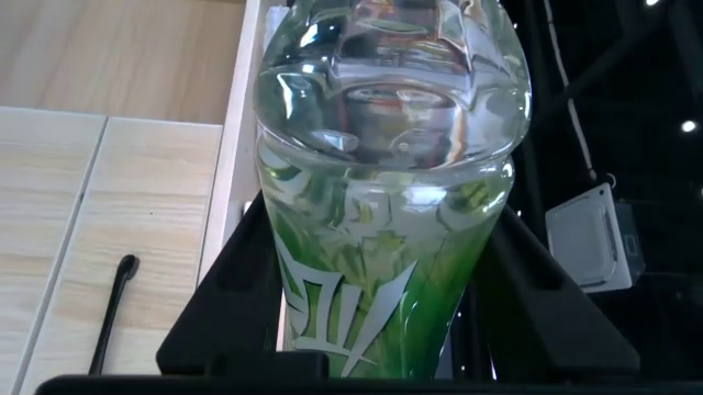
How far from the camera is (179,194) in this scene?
353mm

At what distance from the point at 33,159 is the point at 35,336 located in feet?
0.572

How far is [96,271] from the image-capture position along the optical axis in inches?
12.52

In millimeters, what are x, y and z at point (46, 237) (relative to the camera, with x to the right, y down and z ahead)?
(-277, 40, 326)

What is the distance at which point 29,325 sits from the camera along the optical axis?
29.7 centimetres

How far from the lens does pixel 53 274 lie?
31.4 cm

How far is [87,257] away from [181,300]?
0.096 meters

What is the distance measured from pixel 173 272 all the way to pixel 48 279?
0.343 feet

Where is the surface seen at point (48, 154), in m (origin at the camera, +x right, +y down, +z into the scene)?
(-0.303, -0.041, 0.360)

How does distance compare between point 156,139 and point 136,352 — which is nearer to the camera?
point 136,352

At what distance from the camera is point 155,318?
0.308 meters

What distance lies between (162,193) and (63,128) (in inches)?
5.33

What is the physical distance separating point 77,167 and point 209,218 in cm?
14.7

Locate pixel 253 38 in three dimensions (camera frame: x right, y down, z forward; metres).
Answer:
(-0.116, -0.188, 0.433)

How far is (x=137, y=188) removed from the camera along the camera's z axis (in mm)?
353

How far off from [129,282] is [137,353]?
0.202ft

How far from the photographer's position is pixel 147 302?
0.312 m

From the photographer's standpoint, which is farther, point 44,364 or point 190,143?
point 190,143

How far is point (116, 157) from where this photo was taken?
1.196 ft

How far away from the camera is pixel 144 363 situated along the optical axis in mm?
294
